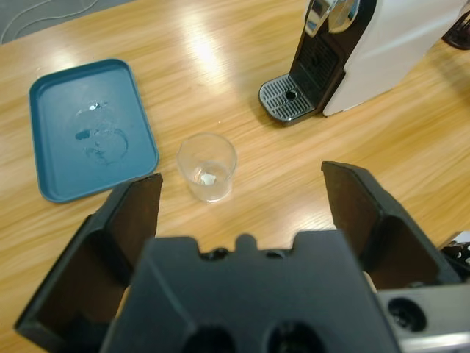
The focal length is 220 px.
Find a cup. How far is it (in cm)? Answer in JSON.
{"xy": [206, 158], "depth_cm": 33.7}
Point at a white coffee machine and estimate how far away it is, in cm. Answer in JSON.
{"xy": [360, 45], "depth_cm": 24.9}
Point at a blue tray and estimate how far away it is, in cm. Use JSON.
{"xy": [93, 139], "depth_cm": 34.3}
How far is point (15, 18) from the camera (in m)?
1.361
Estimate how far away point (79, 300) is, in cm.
6.4
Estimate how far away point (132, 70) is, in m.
0.390
